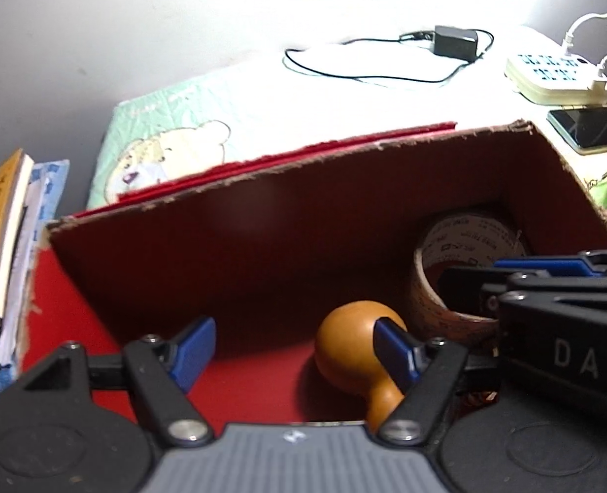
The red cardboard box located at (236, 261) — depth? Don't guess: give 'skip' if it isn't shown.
It's about 22.4 cm away.

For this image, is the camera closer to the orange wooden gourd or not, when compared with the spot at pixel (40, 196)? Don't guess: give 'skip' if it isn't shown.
Yes

